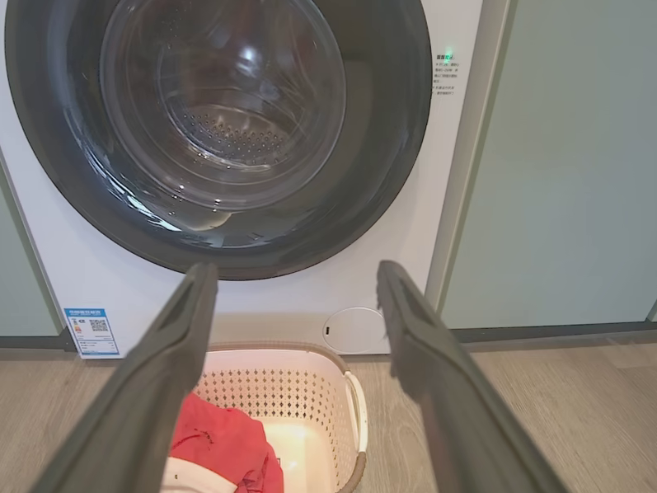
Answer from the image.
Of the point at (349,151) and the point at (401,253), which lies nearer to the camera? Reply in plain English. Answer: The point at (349,151) is nearer.
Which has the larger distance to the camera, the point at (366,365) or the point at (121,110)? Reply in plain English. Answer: The point at (366,365), I'd say.
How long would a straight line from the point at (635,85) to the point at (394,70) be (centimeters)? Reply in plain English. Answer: The distance is about 34.2 cm.
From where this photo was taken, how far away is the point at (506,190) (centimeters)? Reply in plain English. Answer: Approximately 60.0 cm.
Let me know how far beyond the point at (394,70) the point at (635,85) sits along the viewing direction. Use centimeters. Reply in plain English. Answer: Estimated 7.6 cm.
